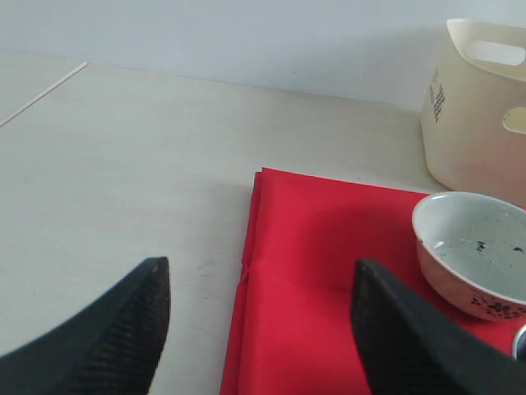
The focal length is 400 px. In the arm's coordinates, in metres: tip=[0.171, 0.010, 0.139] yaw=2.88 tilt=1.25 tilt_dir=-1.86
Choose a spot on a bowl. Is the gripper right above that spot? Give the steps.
Bowl: pixel (470, 234)
Where the gripper would land: below the image
Gap right in the image ≈ 0.198 m
Gap up in the image ≈ 0.180 m
Image right, in the arm's axes = (cos(yaw), sin(yaw)) = (cos(2.88), sin(2.88)) = (-0.966, 0.259)
Image up, in the arm's axes = (-sin(yaw), cos(yaw)) = (-0.259, -0.966)
Move = gap right × image right + gap up × image up = 0.198 × (-0.966, 0.259) + 0.180 × (-0.259, -0.966) = (-0.238, -0.123) m
Target = tip + move = (0.171, 0.010) + (-0.238, -0.123) = (-0.067, -0.113) m
Distance to move = √((-0.238)² + (-0.123)²) = 0.268 m
Lined up (within 0.02 m)? 0.268 ≥ 0.02, so no
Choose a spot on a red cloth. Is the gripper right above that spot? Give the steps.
Red cloth: pixel (313, 225)
Where the gripper would land: below the image
Gap right in the image ≈ 0.059 m
Gap up in the image ≈ 0.192 m
Image right, in the arm's axes = (cos(yaw), sin(yaw)) = (cos(2.88), sin(2.88)) = (-0.966, 0.259)
Image up, in the arm's axes = (-sin(yaw), cos(yaw)) = (-0.259, -0.966)
Move = gap right × image right + gap up × image up = 0.059 × (-0.966, 0.259) + 0.192 × (-0.259, -0.966) = (-0.107, -0.170) m
Target = tip + move = (0.171, 0.010) + (-0.107, -0.170) = (0.064, -0.160) m
Distance to move = √((-0.107)² + (-0.170)²) = 0.201 m
Lined up (within 0.02 m)? 0.201 ≥ 0.02, so no
